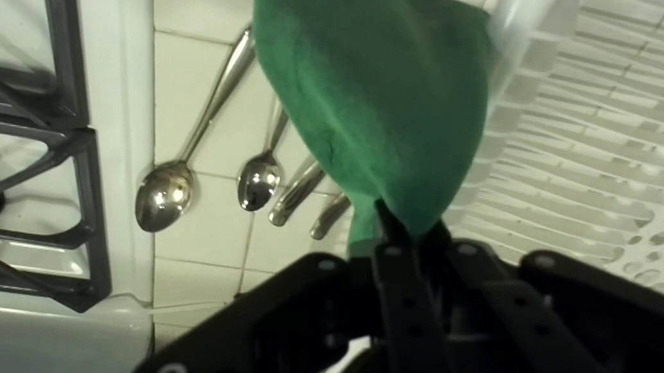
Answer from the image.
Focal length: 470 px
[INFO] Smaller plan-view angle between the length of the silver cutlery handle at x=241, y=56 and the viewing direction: 31 deg
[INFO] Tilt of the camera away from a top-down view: 42 deg
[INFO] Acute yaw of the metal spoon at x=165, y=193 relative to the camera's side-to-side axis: 52 deg
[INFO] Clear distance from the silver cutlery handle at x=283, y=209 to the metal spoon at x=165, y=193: 66 mm
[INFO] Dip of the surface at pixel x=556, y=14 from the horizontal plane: 26 deg
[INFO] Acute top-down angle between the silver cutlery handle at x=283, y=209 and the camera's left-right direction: 57 deg
